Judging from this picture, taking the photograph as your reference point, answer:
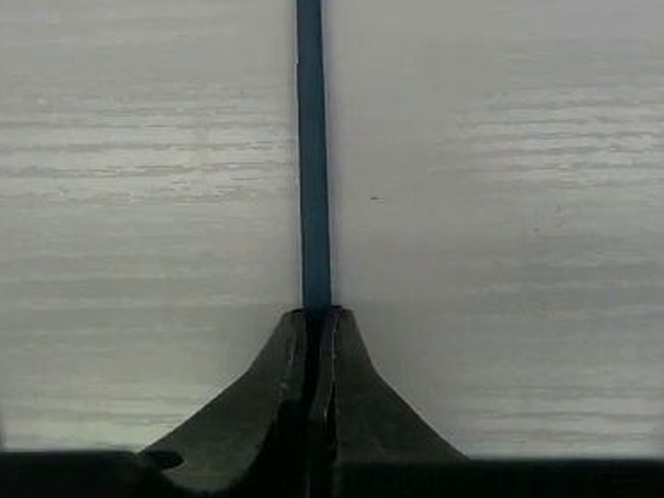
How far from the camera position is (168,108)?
0.484 feet

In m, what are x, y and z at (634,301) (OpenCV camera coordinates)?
(0.066, 0.011, 0.150)

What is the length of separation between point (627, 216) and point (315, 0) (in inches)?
3.16

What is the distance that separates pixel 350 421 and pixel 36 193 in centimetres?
9.7

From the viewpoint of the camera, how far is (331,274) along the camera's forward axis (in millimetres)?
151

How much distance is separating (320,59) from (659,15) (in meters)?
0.071

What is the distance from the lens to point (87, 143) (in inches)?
5.86

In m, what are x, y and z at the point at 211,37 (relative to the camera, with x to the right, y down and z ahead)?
(-0.025, -0.044, 0.145)

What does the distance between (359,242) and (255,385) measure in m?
0.054

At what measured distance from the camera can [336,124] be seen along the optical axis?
0.482 feet

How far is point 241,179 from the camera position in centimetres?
14.9

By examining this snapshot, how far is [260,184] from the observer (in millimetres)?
149

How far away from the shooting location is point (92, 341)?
154 mm

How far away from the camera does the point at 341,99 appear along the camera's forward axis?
14.6cm

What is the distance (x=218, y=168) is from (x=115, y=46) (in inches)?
1.30

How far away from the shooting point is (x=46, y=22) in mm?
146

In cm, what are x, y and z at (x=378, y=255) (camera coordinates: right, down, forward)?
(1.0, 0.1, 15.0)

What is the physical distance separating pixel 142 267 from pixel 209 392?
0.103ft
